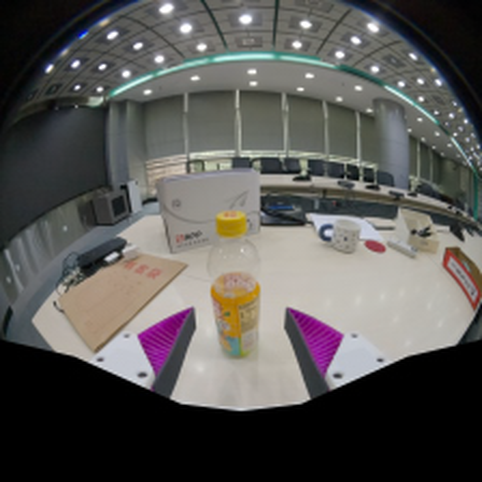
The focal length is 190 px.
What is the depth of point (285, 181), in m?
1.92
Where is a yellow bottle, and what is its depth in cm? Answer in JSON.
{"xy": [233, 263], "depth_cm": 18.5}
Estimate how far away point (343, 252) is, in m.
0.52
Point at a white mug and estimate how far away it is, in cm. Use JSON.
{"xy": [345, 237], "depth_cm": 50.3}
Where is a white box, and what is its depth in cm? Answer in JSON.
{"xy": [192, 203], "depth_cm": 51.8}
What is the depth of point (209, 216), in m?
0.56
